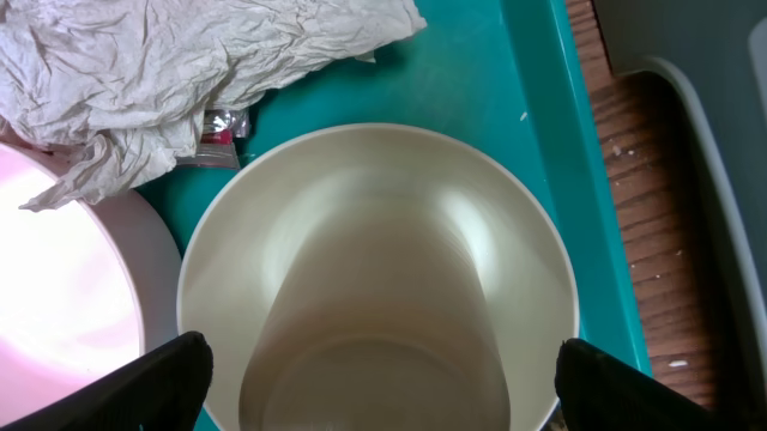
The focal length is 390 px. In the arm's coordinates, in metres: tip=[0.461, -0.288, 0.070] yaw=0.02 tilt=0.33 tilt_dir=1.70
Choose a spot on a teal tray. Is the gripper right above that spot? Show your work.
Teal tray: at (481, 82)
Going straight down, the gripper lands at: (380, 354)
Error right in the image ≈ 0.035 m
Error up in the image ≈ 0.076 m
Image right, in the arm's axes = (cos(yaw), sin(yaw)) = (cos(0.02), sin(0.02)) = (1.000, 0.020)
Image up, in the arm's axes = (-sin(yaw), cos(yaw)) = (-0.020, 1.000)
Move = error right · image right + error up · image up = 0.035 · (1.000, 0.020) + 0.076 · (-0.020, 1.000) = (0.033, 0.077) m
New position = tip + move = (0.461, -0.288) + (0.033, 0.077) = (0.494, -0.211) m
Distance to move = √(0.033² + 0.077²) = 0.084 m
Lined up (within 0.02 m)? 0.084 ≥ 0.02, so no
